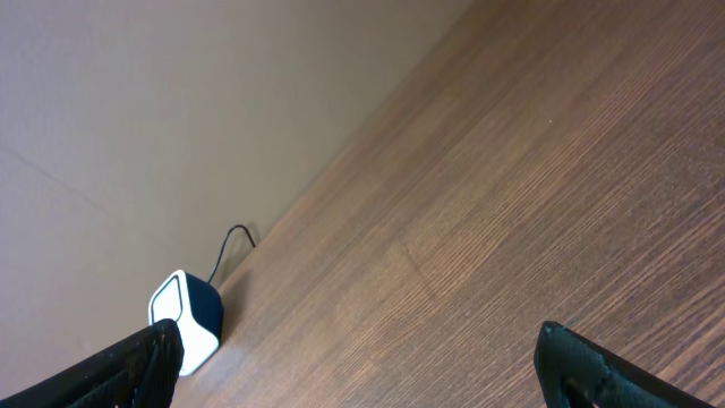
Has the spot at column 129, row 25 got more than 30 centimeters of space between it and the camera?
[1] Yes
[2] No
[1]
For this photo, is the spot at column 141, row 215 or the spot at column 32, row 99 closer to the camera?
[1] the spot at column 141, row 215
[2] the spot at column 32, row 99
[2]
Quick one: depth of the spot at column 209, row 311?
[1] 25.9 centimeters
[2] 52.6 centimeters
[2]
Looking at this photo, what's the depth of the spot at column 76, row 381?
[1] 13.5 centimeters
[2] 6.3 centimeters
[2]
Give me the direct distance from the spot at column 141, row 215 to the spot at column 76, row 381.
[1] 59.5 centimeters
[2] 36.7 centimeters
[1]
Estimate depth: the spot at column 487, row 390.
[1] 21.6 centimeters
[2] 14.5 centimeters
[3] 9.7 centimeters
[1]
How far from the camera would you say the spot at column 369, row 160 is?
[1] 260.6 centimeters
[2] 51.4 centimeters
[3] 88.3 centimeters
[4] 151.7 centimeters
[2]
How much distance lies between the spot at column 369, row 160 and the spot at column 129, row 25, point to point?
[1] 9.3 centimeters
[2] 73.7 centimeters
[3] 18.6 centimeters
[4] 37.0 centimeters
[4]
